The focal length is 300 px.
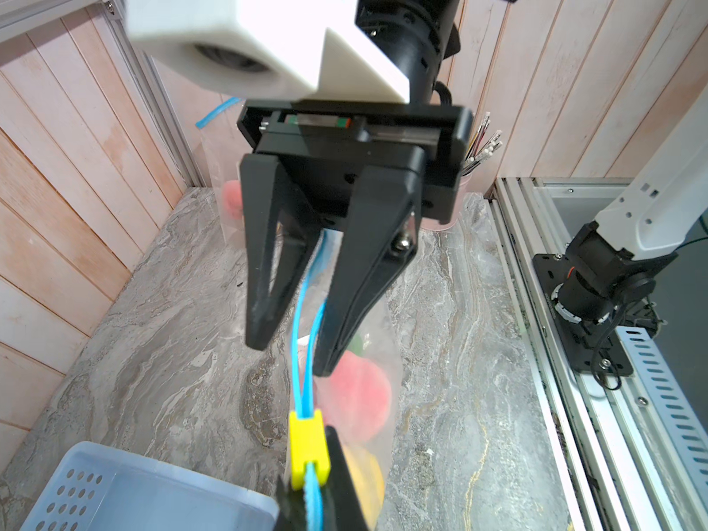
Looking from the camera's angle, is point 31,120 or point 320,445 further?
point 31,120

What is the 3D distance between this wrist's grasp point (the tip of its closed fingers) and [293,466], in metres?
0.022

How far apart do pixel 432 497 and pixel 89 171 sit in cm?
67.0

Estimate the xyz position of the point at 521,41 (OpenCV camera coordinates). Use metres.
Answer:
(0.266, -0.339, 0.525)

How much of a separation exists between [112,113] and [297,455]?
25.97 inches

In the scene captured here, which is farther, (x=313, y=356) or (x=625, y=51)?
(x=625, y=51)

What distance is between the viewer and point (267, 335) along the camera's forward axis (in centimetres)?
13.1

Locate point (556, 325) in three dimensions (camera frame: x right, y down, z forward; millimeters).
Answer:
(291, 83, 472)

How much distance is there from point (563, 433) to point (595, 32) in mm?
559

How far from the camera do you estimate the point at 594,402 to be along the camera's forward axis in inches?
16.21

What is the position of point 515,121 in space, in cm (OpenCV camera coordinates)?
(30.3, -25.8, 61.4)

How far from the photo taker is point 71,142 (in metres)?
0.419

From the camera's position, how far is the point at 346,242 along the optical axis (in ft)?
0.370

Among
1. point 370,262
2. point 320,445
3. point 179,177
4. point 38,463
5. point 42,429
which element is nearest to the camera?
point 320,445

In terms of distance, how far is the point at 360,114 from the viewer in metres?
0.119

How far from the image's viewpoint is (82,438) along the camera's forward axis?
1.200ft

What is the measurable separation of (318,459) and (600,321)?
0.522 meters

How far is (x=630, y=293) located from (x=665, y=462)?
17.8 centimetres

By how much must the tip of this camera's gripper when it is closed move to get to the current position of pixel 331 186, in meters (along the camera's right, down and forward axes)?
(0.001, -0.085, 0.038)

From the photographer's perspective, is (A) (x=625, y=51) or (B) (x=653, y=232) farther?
(A) (x=625, y=51)

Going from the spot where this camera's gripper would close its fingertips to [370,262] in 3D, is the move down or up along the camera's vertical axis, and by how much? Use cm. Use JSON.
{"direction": "up", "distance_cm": 5.3}

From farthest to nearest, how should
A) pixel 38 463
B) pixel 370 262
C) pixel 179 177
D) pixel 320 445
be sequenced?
pixel 179 177 → pixel 38 463 → pixel 370 262 → pixel 320 445

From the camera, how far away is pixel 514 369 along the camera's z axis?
438mm

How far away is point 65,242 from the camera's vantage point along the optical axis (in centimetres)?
41.6

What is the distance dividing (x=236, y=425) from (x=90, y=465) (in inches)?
6.54

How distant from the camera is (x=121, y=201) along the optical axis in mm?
513

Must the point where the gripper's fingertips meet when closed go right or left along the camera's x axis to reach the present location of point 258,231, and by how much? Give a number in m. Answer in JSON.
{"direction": "left", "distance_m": 0.029}
